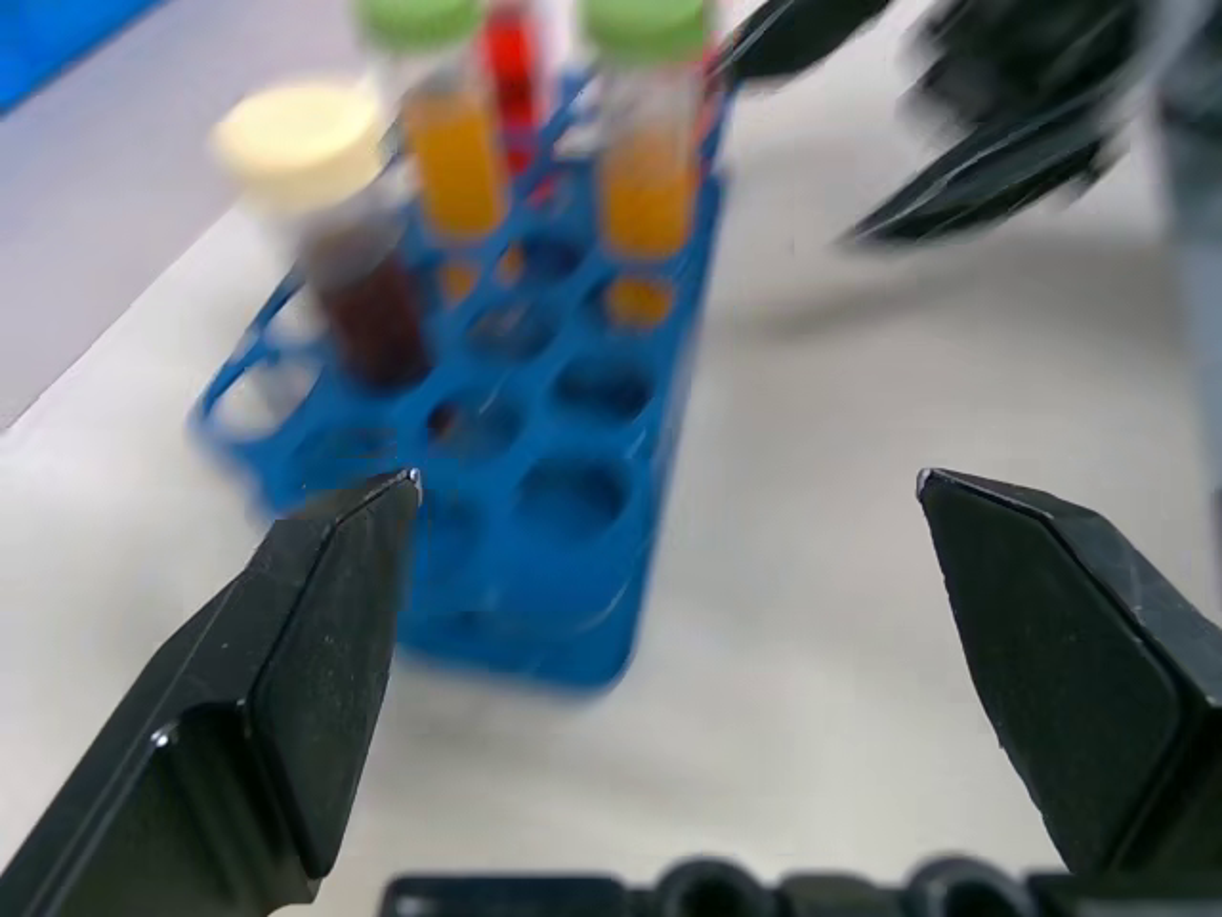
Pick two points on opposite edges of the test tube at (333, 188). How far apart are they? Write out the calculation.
Real span ≈ 7.0 cm
Edges: (273, 87), (425, 341)
Span in the image = √((425 - 273)² + (341 - 87)²) = 296 px
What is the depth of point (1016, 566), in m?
0.08
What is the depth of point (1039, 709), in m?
0.08
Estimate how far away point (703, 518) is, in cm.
23.2
